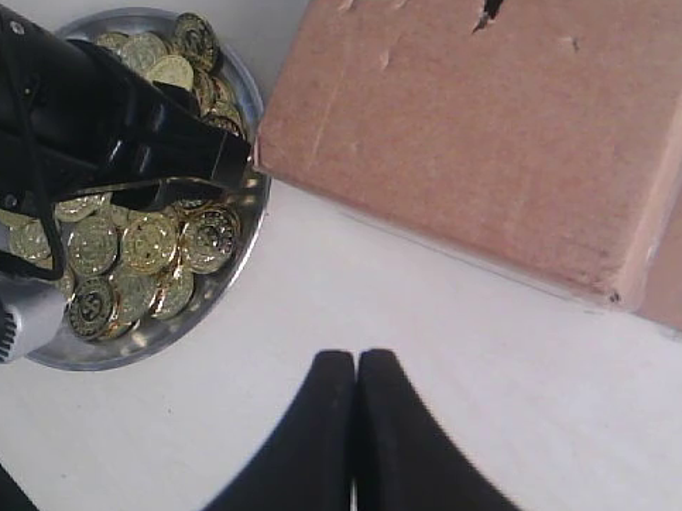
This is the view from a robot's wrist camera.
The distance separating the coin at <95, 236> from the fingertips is 31.0 centimetres.
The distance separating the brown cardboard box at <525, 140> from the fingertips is 13.0 centimetres.
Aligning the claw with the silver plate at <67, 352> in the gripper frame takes 15.6 centimetres left and 13.5 centimetres down.
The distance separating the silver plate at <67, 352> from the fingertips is 31.2 centimetres.
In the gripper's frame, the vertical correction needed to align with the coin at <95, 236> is 7.9 centimetres down.
